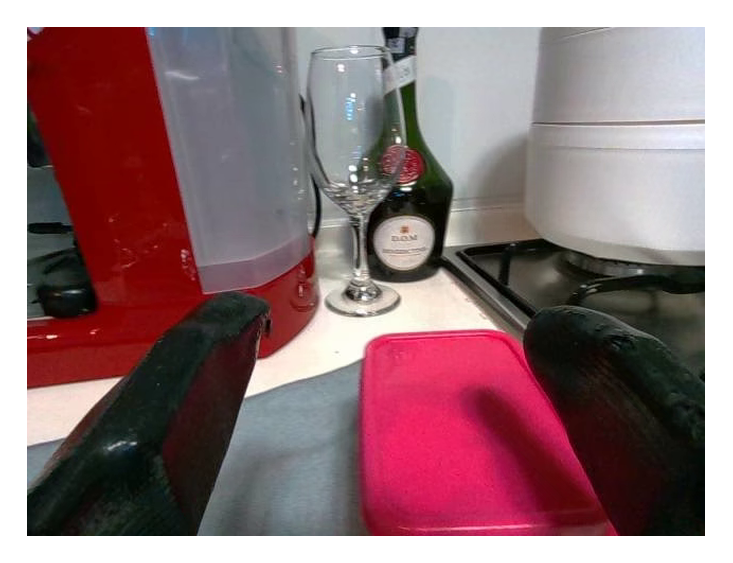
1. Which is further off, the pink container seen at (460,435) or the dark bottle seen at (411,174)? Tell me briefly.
It's the dark bottle.
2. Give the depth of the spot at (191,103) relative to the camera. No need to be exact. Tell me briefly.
Roughly 21 centimeters from the viewpoint.
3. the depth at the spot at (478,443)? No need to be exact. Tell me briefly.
Depth: 11 centimeters.
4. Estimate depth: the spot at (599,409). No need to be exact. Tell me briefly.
I'd estimate 7 centimeters.
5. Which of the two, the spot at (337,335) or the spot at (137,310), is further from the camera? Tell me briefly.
It would be the spot at (337,335).
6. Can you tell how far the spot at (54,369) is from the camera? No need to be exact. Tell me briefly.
Maybe 25 centimeters.
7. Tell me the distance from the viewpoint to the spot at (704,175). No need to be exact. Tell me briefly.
Depth: 23 centimeters.
